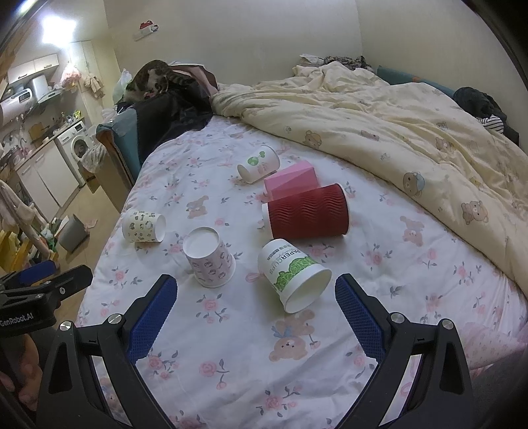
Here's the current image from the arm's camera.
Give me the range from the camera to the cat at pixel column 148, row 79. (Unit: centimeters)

It's about 73.0cm away.

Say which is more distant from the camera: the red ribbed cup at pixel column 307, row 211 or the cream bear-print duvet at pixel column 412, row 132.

The farther one is the cream bear-print duvet.

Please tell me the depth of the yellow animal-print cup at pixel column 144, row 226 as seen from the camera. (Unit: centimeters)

It's roughly 32.8cm from the lens.

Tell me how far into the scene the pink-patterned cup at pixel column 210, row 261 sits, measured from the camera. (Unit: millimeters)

Looks like 251mm.

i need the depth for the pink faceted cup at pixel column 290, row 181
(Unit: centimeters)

Estimated at 37.7cm.

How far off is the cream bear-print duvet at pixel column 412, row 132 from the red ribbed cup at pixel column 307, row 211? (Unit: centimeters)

roughly 46.2cm

